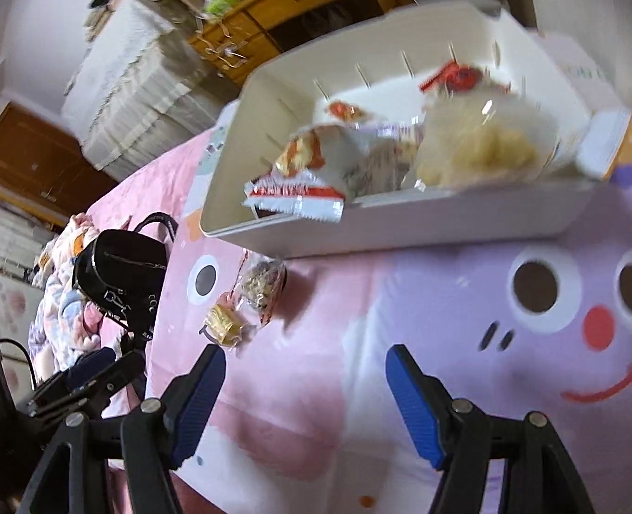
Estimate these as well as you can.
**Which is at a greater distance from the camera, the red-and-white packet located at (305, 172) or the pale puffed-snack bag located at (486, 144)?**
red-and-white packet

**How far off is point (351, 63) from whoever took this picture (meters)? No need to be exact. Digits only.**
0.29

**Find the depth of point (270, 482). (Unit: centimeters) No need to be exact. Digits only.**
21

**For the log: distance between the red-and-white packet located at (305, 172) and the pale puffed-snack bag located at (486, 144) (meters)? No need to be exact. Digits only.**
0.11

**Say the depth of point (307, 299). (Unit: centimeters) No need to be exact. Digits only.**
26

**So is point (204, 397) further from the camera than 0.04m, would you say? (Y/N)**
Y.

